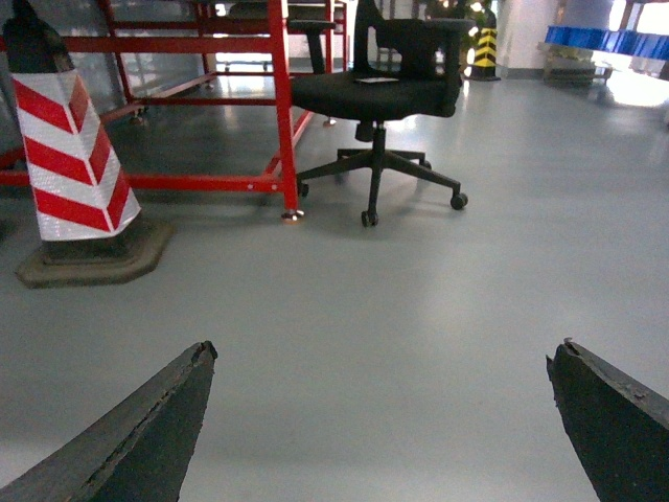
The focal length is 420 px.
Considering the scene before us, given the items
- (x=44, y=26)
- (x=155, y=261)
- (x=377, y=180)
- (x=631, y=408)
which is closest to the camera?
(x=631, y=408)

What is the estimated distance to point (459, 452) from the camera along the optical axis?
2.354ft

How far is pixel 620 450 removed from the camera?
0.251 ft

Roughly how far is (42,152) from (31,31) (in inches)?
10.64

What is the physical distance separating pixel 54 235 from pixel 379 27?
1279 millimetres

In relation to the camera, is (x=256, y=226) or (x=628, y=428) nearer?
(x=628, y=428)

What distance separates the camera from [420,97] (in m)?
1.247

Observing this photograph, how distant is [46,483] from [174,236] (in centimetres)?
140.3

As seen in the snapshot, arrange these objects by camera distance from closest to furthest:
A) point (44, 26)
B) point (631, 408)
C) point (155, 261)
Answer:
1. point (631, 408)
2. point (44, 26)
3. point (155, 261)

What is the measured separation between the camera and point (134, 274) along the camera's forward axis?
1155 mm

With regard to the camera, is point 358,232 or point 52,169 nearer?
point 52,169

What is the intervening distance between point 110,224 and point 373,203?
79.1cm

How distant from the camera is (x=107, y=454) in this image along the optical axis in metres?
0.067

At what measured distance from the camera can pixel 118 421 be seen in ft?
0.243

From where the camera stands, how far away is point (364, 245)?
4.312 feet

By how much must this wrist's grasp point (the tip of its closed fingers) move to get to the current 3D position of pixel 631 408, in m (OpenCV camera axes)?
(0.042, 0.003, -0.028)

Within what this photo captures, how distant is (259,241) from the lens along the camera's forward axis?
1.343 m

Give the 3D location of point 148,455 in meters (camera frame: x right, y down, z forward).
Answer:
(-0.035, 0.036, 0.076)

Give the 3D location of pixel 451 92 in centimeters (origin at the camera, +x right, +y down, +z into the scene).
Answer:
(34.4, -52.8, 130.4)

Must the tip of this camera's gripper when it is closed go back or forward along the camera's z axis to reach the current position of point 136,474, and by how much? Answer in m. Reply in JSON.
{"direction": "back", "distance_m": 0.028}

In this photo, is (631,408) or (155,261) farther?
(155,261)

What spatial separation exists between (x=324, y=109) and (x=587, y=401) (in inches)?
51.69

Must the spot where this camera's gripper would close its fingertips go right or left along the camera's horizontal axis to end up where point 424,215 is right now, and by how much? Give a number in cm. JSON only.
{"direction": "right", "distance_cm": 29.0}

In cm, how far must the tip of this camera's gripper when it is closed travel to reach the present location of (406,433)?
71.8

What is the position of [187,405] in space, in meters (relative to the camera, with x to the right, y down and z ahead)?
(-0.033, 0.031, 0.089)

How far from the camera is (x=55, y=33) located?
1005 mm

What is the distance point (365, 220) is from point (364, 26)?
755 millimetres
